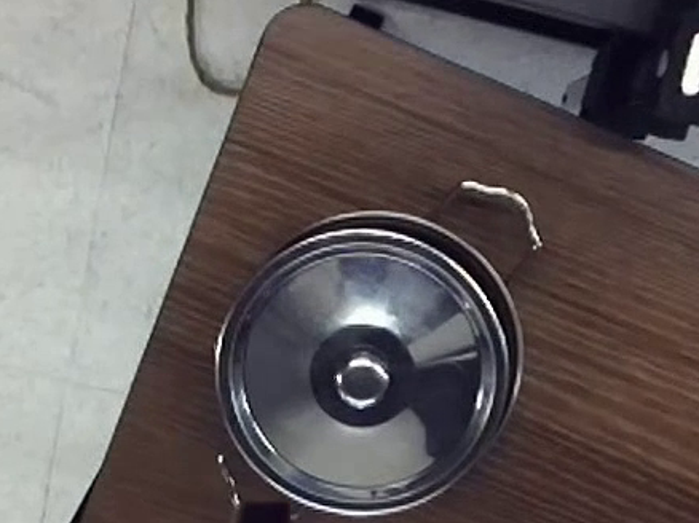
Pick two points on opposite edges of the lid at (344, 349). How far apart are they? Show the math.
Physical span ≈ 9.4 cm
Edges: (248, 285), (488, 445)
Span in pixels = sqrt((488 - 248)^2 + (445 - 285)^2) = 288 px
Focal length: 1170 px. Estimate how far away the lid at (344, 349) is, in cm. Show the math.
Distance from the camera = focal length * physical span / span in pixels = 1170 * 9.4 / 288 = 38.2 cm
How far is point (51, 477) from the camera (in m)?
1.198
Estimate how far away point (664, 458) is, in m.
0.427
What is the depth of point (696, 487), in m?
0.429
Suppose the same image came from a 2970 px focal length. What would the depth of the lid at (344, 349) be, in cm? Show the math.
Distance from the camera = focal length * physical span / span in pixels = 2970 * 9.4 / 288 = 96.9 cm
